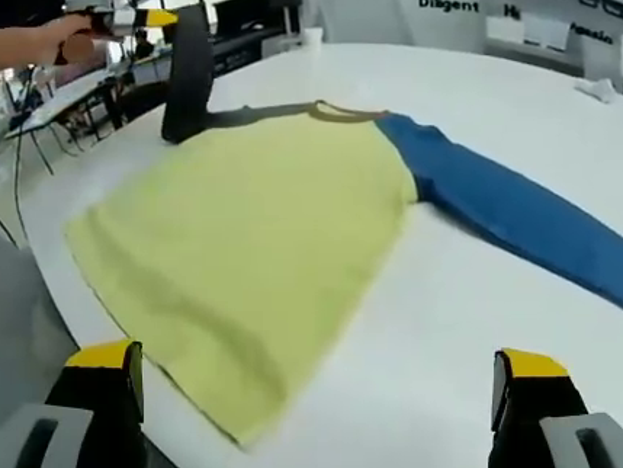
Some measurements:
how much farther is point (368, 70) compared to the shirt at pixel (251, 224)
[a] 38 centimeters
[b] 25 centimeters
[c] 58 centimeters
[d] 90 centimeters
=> [a] 38 centimeters
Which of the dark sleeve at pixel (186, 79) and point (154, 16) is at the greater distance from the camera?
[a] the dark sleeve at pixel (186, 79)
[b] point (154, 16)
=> [a] the dark sleeve at pixel (186, 79)
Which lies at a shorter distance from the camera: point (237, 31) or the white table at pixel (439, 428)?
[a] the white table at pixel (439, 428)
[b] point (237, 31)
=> [a] the white table at pixel (439, 428)
